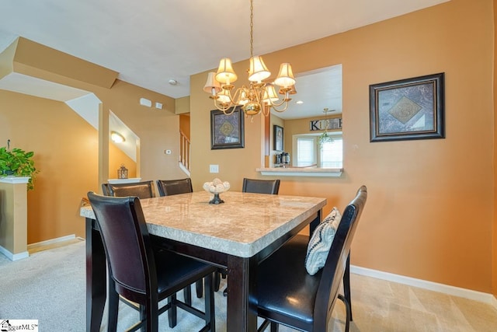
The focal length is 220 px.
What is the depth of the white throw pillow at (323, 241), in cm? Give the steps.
Endpoints: (334, 207), (310, 275)
Physical span ≈ 34.1 cm
Span in the image = √((334 - 310)² + (275 - 207)²) = 72 px
Distance = focal length × physical span / span in the image = 220 × 34.1 / 72 = 104.2 cm
